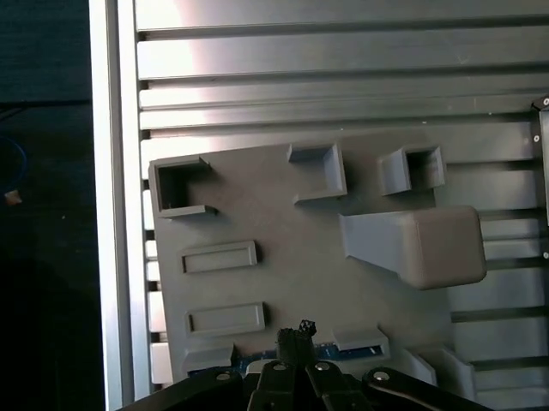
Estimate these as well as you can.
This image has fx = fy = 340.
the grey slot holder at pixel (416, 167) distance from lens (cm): 25
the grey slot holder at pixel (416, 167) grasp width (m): 0.05
